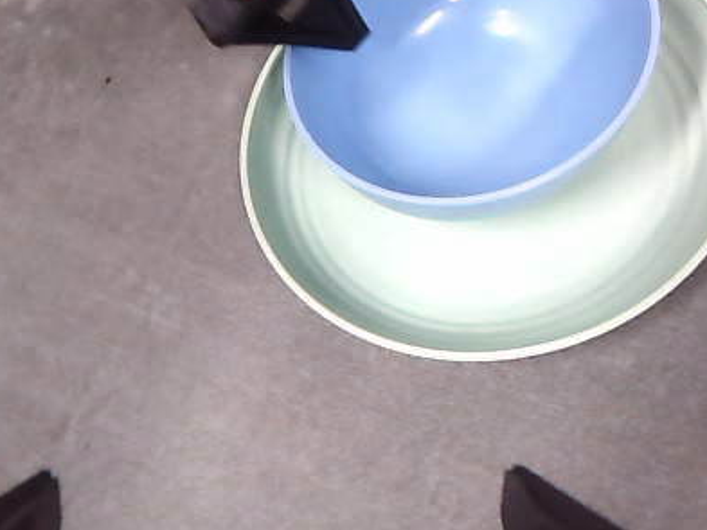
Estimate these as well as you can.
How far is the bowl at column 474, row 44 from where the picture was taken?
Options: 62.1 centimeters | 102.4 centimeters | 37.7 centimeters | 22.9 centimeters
37.7 centimeters
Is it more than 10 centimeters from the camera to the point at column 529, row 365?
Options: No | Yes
Yes
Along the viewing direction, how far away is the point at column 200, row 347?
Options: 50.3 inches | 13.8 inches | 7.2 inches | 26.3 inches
13.8 inches
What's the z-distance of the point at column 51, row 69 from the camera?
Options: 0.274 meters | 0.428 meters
0.428 meters
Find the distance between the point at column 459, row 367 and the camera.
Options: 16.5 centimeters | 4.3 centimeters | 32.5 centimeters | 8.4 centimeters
32.5 centimeters
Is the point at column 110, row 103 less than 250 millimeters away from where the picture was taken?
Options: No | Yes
No
